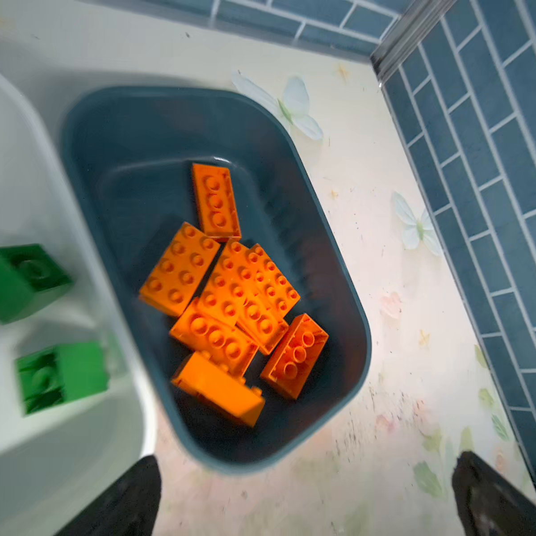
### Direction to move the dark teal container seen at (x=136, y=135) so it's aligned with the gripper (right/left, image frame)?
Right.

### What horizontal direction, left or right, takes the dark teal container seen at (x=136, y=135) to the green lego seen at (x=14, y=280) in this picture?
Left.

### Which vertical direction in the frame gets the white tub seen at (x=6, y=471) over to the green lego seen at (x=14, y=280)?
Up.

